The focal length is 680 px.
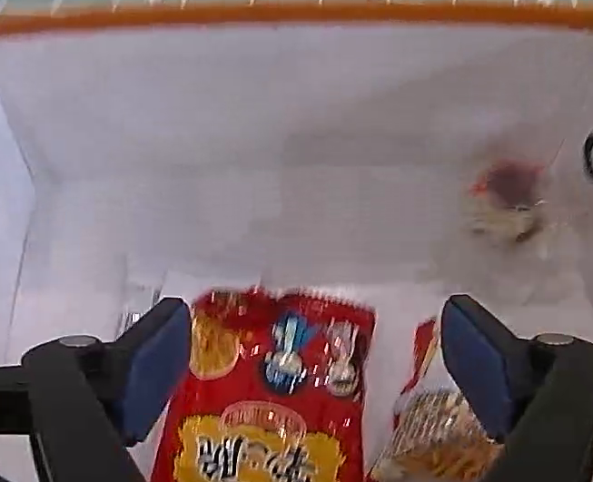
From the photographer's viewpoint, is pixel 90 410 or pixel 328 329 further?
pixel 328 329

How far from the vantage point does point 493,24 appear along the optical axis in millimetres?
272

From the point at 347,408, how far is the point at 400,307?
0.068m

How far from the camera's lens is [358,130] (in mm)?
323

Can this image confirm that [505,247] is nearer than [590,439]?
No

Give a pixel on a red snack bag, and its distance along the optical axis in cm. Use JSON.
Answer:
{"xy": [268, 407], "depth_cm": 25.6}

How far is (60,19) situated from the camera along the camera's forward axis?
10.36 inches

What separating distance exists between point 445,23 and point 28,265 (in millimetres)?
229

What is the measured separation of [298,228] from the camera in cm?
33.7

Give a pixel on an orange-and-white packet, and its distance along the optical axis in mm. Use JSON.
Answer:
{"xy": [440, 434], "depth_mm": 241}

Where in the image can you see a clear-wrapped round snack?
(513,198)

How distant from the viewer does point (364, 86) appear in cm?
29.9

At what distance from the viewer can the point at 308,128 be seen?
32.1 centimetres

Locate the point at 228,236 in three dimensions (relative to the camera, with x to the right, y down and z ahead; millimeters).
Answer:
(-33, -2, 334)

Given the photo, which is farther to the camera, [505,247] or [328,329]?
[505,247]

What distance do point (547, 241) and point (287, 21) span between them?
0.570 feet

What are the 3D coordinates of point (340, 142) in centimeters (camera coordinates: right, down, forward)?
(2.1, -4.8, 33.0)

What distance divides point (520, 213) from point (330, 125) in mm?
103

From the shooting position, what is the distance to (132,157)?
1.095ft

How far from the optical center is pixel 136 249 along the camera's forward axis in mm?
330
